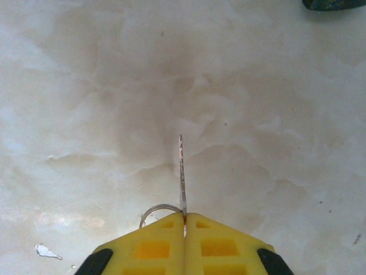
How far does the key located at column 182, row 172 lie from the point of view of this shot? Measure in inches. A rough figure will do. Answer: 4
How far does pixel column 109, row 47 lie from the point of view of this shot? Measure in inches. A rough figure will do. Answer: 4
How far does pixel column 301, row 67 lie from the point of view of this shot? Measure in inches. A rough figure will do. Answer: 4
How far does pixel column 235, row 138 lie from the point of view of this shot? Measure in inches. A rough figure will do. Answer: 4
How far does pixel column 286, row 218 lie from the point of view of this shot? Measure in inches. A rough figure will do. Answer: 5
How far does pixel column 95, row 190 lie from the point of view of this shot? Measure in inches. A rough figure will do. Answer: 4
